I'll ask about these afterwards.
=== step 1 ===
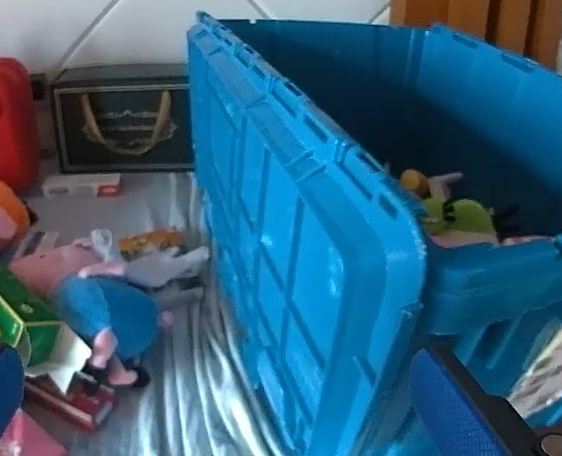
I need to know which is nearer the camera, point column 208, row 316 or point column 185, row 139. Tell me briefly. Point column 208, row 316, it seems.
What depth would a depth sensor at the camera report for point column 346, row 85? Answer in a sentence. It's 69.6 cm away.
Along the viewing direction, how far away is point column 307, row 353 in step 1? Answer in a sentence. Its depth is about 24.0 cm.
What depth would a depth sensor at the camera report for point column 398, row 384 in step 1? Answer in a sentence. It's about 20.0 cm away.
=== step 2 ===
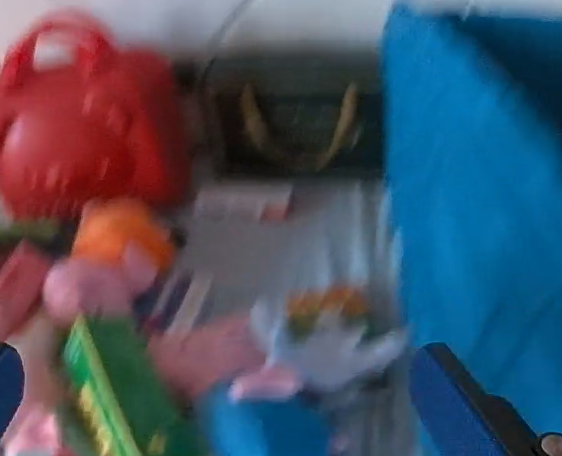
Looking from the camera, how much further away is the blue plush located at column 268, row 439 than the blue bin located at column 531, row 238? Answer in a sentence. Depth difference is 14.5 cm.
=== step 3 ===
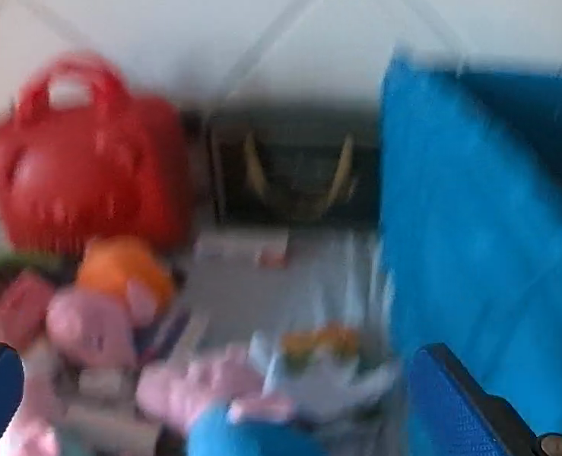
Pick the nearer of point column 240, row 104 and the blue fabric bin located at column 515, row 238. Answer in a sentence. The nearer one is the blue fabric bin located at column 515, row 238.
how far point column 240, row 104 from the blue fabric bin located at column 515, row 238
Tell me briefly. roughly 61.1 cm
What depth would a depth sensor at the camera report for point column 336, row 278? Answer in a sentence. That's 62.6 cm.
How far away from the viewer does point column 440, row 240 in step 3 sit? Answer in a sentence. It's roughly 29.6 cm from the lens.
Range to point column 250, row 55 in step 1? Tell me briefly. Roughly 35.6 cm from the viewpoint.
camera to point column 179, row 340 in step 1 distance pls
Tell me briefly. Close to 47.9 cm.
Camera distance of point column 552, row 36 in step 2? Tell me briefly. About 41.1 cm from the camera.
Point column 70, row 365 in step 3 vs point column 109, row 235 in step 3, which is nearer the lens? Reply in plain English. Point column 70, row 365 in step 3, by the look of it.
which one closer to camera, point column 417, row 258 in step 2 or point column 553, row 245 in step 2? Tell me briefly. Point column 553, row 245 in step 2, I think.
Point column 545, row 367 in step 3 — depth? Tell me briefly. 15.6 cm, roughly.
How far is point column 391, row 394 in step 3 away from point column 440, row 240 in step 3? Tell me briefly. approx 20.5 cm
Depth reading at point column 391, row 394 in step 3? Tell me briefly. Estimated at 43.2 cm.
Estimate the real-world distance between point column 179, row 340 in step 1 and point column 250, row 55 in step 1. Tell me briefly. Approximately 29.7 cm.
